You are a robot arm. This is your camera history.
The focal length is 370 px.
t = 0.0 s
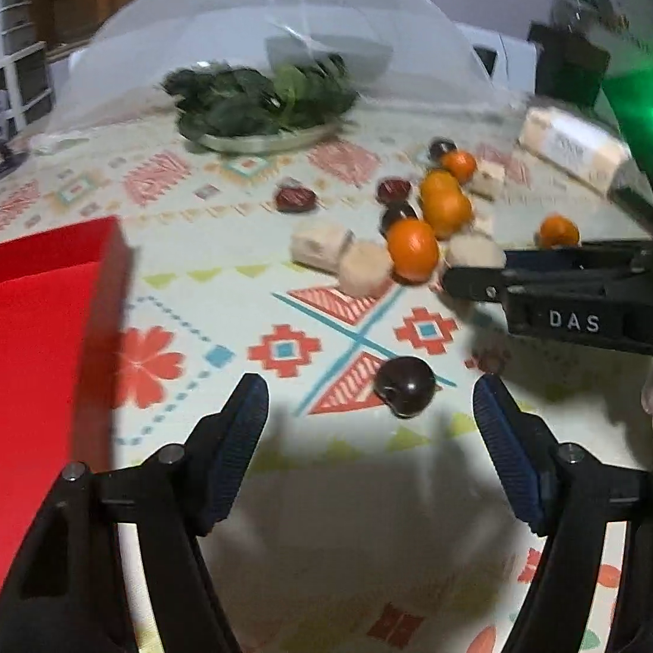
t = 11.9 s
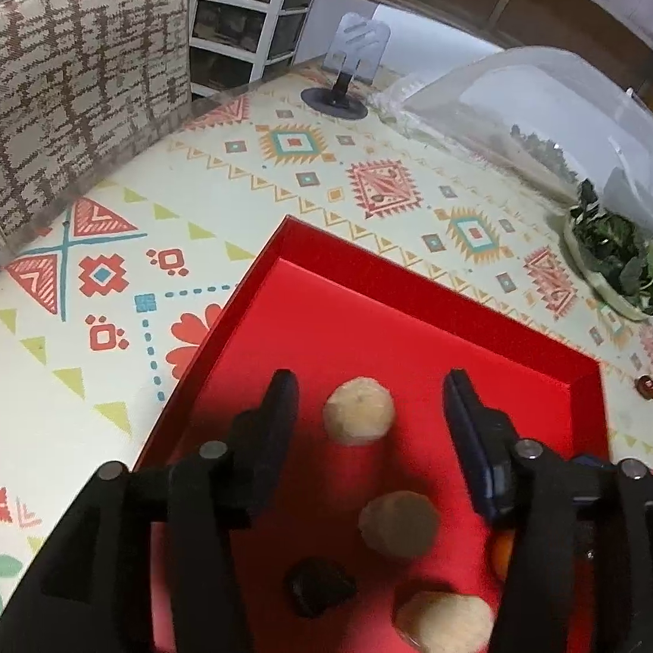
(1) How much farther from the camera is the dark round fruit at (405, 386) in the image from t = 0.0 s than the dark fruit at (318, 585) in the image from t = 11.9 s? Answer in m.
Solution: 0.054
